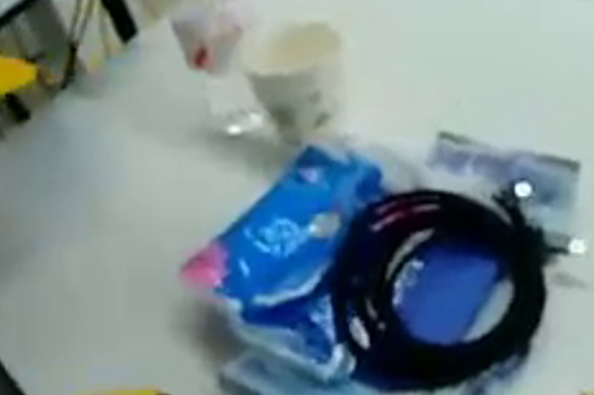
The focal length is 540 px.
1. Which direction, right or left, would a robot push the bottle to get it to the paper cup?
Right
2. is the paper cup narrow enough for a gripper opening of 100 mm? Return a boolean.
True
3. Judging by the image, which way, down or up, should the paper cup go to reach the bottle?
Up
